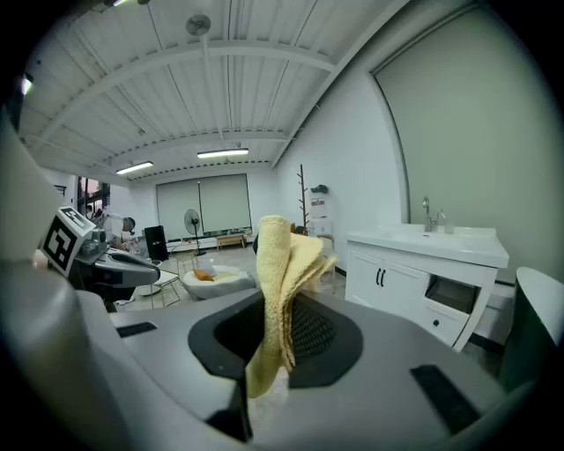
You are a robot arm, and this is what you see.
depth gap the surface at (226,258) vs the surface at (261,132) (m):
0.52
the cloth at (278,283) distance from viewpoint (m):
0.09
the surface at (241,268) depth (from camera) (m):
2.63
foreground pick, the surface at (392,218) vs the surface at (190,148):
surface at (392,218)
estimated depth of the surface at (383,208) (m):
1.15
